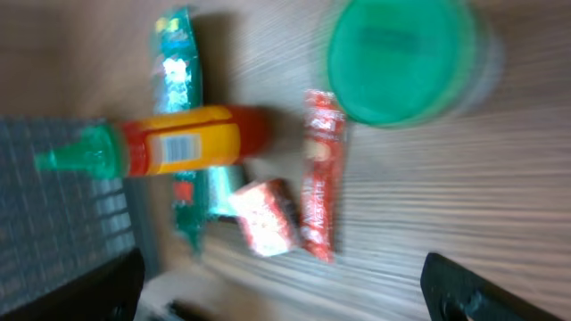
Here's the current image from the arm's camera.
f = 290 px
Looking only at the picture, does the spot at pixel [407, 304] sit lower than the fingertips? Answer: yes
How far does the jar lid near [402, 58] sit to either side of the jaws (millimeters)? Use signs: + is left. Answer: -52
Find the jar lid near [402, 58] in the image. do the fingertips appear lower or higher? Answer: lower
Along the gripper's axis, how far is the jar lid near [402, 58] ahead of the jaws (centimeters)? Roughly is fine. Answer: 6
